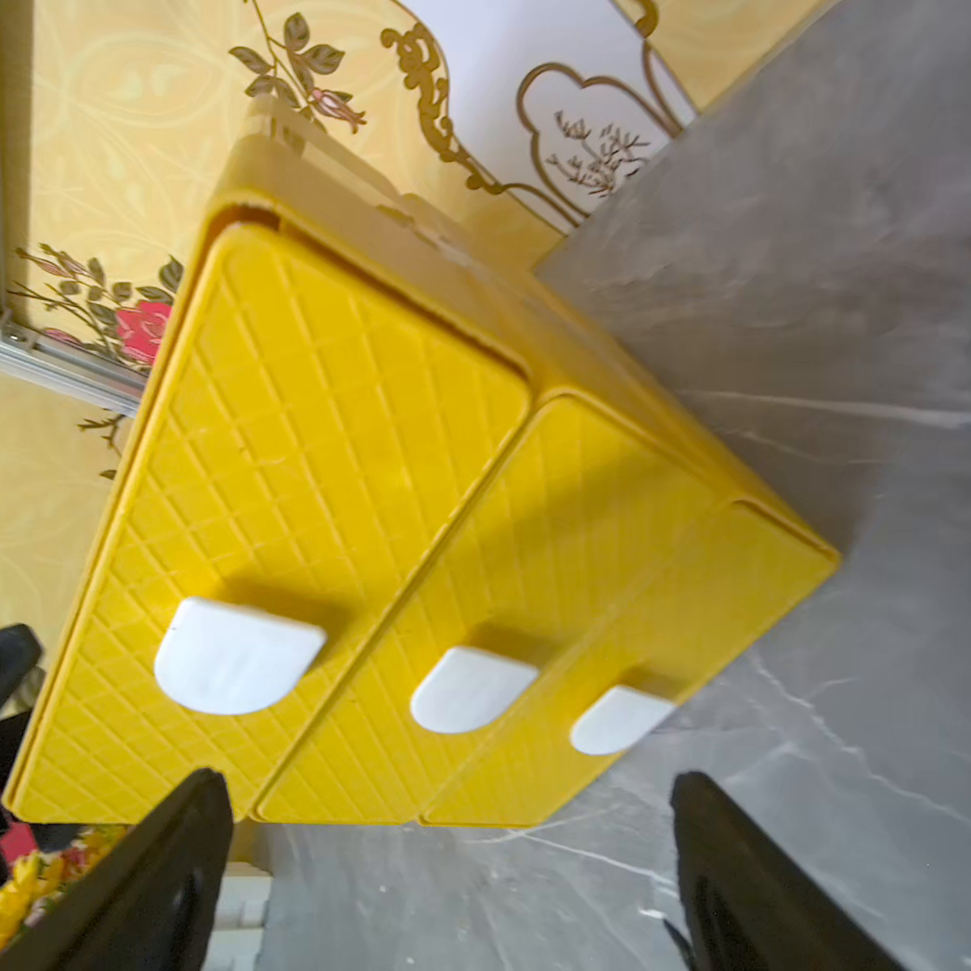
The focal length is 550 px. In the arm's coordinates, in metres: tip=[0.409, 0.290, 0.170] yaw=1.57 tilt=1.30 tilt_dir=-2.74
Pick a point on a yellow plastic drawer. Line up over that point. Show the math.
Yellow plastic drawer: at (741, 571)
Going straight down, the gripper lands at: (867, 851)
Gap right in the picture ≈ 0.014 m, ignoring height (the point only appears left of the landing spot because of the viewpoint)
Gap up in the picture ≈ 0.069 m
Picture right, in the arm's axes = (cos(yaw), sin(yaw)) = (cos(1.57), sin(1.57)) = (0.001, 1.000)
Picture up, in the arm's axes = (-sin(yaw), cos(yaw)) = (-1.000, 0.001)
Move = gap right × picture right + gap up × picture up = 0.014 × (0.001, 1.000) + 0.069 × (-1.000, 0.001) = (-0.069, 0.014) m
Goal = tip + move = (0.409, 0.290) + (-0.069, 0.014) = (0.340, 0.304) m
Length of the move = √((-0.069)² + 0.014²) = 0.070 m
Already lined up (within 0.02 m)? 0.070 ≥ 0.02, so no
